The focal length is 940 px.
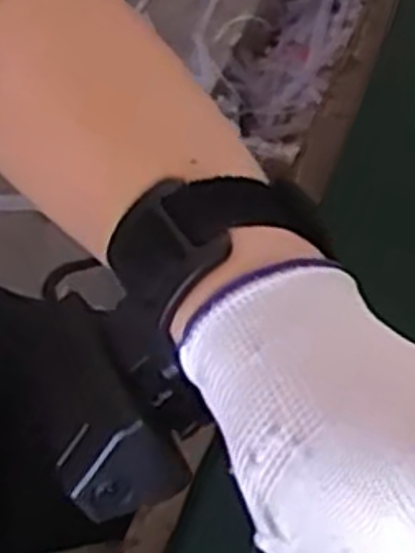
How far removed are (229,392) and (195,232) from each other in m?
0.046

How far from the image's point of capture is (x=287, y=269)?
0.809ft

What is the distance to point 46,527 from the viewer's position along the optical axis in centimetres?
61.3

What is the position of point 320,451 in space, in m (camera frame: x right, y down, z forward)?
(0.024, 0.037, 0.204)

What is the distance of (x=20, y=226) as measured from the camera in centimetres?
125.3

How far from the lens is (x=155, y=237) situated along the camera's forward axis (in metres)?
0.260

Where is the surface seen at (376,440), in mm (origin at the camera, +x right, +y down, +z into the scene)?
(35, 34, 198)

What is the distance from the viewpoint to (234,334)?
0.235 m

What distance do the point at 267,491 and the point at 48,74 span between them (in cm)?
16.0

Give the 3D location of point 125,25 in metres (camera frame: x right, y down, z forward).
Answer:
(-0.028, -0.088, 0.328)

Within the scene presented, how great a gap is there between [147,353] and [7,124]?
0.101 metres

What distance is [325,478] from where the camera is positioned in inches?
7.92

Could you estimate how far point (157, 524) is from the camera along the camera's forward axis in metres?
0.382

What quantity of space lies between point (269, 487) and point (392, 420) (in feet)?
0.111

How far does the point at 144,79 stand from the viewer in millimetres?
312

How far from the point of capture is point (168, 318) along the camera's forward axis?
25.8 cm

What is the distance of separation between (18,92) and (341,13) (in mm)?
938
